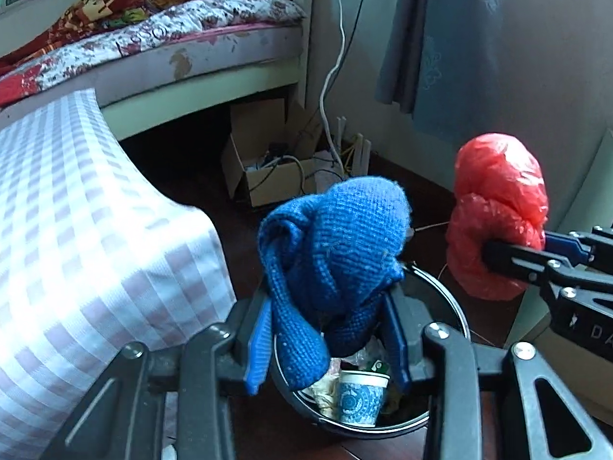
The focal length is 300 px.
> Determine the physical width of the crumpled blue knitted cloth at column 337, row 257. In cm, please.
Roughly 4.7 centimeters.
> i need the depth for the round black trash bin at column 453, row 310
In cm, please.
It's about 33.2 centimeters away.
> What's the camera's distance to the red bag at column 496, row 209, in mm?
Depth: 144 millimeters.
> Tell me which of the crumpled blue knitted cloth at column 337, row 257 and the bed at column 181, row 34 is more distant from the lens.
That's the bed.
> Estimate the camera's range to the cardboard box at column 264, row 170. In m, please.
Roughly 0.783 meters.
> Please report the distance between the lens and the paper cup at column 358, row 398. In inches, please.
It's roughly 12.9 inches from the lens.
